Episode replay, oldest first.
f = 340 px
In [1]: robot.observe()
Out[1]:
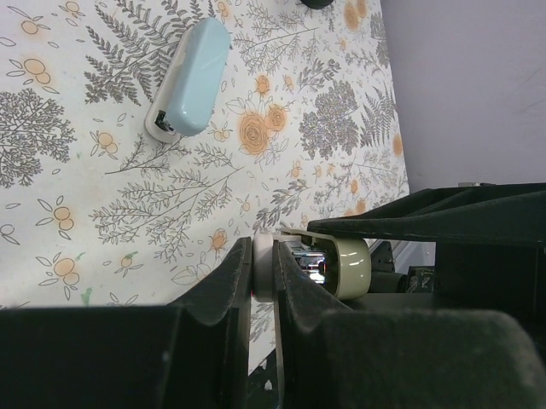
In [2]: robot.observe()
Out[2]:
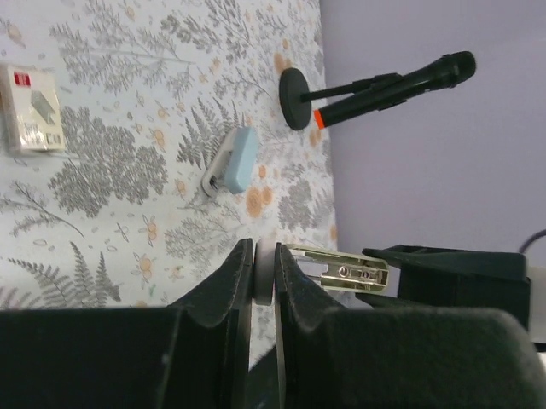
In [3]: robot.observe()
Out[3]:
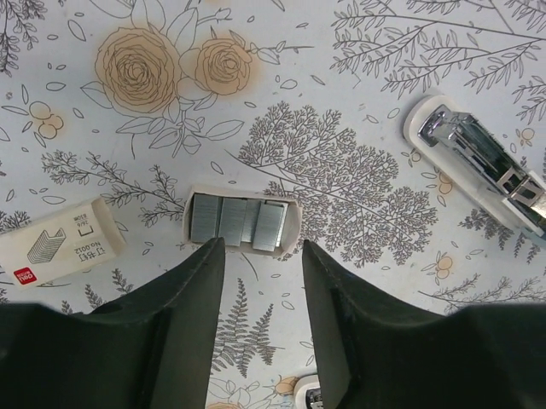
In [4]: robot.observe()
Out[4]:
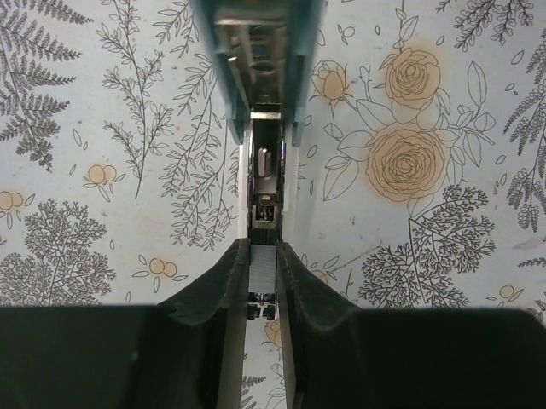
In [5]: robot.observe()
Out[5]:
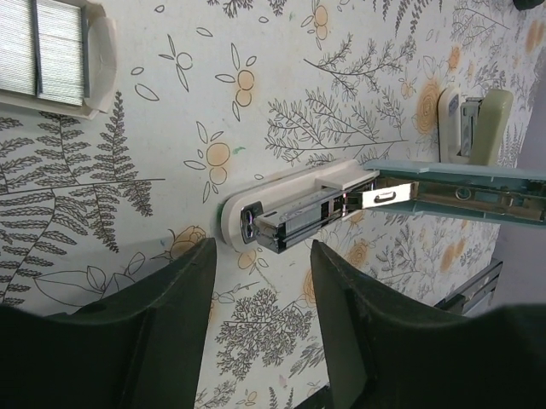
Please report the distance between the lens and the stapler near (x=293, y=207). 16.9cm
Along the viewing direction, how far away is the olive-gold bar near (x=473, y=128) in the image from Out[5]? 28.3cm
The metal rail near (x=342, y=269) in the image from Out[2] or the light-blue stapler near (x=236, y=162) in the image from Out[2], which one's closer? the metal rail
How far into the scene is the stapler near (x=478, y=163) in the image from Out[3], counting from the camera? 16.5cm
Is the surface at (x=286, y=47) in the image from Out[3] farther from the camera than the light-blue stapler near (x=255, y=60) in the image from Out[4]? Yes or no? yes
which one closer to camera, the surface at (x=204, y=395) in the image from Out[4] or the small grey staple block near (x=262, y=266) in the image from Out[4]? the surface at (x=204, y=395) in the image from Out[4]
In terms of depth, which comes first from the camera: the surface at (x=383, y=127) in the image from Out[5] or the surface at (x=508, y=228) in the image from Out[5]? the surface at (x=383, y=127) in the image from Out[5]
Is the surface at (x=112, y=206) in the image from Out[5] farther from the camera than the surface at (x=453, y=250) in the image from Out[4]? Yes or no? no
